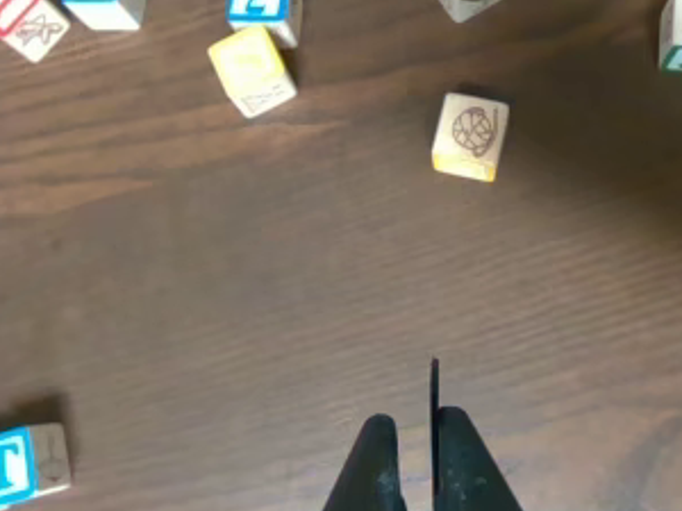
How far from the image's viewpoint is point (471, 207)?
0.36m

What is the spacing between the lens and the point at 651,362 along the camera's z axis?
1.088 feet

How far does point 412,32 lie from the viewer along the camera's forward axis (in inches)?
14.87

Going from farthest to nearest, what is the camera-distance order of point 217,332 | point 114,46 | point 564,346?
point 114,46 > point 217,332 > point 564,346

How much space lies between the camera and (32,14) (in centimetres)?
38.4

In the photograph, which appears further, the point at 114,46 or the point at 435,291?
the point at 114,46

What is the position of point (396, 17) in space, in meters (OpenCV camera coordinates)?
(0.030, -0.126, 0.381)

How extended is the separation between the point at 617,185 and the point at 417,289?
0.11 m

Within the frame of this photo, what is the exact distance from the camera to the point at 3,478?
1.114ft

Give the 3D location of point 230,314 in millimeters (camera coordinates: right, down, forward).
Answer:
(-53, 28, 368)

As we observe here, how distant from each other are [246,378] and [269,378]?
11 millimetres

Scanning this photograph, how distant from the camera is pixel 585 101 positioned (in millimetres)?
357

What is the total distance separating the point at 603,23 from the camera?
36.3cm

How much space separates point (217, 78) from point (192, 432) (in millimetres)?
180

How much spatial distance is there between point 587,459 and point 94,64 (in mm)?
321

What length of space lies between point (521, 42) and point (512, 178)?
0.07 m

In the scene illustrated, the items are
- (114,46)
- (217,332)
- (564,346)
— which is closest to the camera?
(564,346)

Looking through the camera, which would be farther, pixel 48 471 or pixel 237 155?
pixel 237 155

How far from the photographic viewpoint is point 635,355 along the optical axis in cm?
33.3

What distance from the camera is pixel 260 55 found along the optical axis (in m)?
0.35

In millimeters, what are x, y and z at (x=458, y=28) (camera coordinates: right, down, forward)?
(61, -118, 374)

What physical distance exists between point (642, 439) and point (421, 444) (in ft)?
0.33

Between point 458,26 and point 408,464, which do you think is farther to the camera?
point 458,26
